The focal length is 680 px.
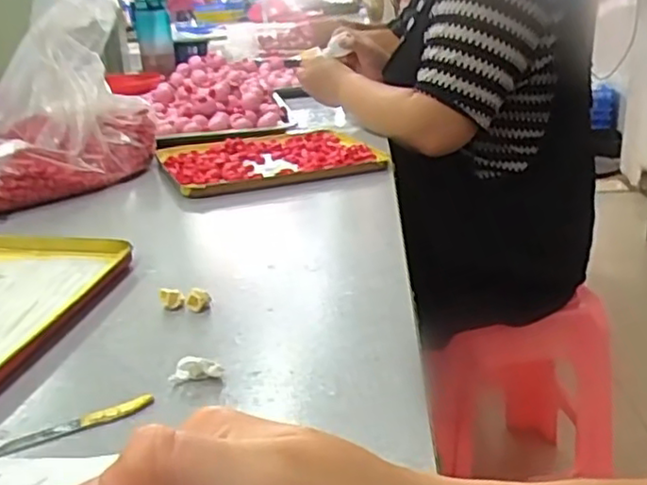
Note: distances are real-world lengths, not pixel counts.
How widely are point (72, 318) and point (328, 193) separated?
337 millimetres

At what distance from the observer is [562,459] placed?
4.752ft

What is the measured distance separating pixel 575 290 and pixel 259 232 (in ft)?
2.114

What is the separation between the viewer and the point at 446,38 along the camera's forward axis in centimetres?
84.0

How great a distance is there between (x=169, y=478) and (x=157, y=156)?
709 millimetres

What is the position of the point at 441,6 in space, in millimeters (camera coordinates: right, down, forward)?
(151, -301, 864)

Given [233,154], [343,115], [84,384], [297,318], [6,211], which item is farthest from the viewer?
[343,115]

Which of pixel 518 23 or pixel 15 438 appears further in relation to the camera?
pixel 518 23

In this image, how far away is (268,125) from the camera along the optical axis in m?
0.942

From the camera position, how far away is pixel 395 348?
0.402m

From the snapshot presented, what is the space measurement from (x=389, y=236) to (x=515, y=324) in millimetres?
532

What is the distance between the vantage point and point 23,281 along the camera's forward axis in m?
0.496

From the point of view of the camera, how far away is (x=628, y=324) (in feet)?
6.615

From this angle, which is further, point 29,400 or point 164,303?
point 164,303

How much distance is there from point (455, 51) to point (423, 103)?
7.6 cm

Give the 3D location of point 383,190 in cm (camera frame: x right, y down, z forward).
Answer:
(6.5, -5.7, 73.2)

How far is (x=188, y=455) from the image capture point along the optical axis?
0.502 ft

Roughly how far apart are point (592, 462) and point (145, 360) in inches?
38.66

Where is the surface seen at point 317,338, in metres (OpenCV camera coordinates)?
(-0.004, 0.059, 0.415)

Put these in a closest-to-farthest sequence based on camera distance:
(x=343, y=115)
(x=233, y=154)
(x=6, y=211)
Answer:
(x=6, y=211), (x=233, y=154), (x=343, y=115)

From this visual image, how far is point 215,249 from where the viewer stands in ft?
1.853

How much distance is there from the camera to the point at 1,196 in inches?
25.92
